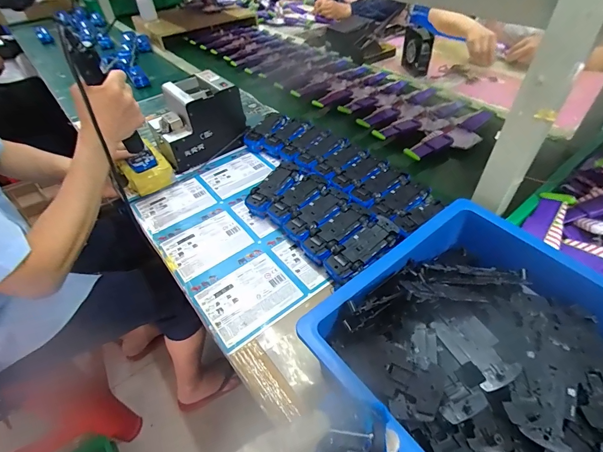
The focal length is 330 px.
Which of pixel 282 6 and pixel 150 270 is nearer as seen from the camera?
pixel 150 270

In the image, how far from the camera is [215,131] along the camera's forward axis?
746mm

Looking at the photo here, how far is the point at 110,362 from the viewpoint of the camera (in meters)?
1.164

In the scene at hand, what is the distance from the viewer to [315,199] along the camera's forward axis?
2.002ft

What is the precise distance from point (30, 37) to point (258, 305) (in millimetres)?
1985

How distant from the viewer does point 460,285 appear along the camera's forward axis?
40.8cm

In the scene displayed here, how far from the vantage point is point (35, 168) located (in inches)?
32.56

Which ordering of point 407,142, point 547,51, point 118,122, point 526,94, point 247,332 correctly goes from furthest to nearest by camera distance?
point 407,142
point 118,122
point 247,332
point 526,94
point 547,51

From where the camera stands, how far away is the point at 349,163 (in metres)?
0.681

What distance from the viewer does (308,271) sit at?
54.8 cm

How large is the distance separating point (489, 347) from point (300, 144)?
1.759 ft

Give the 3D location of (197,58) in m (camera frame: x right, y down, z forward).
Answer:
(-0.423, -0.683, 1.366)

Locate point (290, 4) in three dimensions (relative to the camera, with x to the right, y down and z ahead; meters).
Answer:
(-0.054, -1.118, 1.690)

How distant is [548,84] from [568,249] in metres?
0.227

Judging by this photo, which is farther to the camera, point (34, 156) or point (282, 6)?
point (282, 6)

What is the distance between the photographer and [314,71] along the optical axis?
1.064 m

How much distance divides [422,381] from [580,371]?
17.1 cm

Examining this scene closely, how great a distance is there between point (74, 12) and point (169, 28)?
82.3 cm

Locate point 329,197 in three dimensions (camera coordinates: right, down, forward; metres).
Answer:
(0.051, -0.052, 0.612)

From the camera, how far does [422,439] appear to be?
307mm

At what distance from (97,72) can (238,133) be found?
0.295 meters

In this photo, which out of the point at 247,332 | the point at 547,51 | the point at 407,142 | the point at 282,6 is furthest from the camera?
the point at 282,6
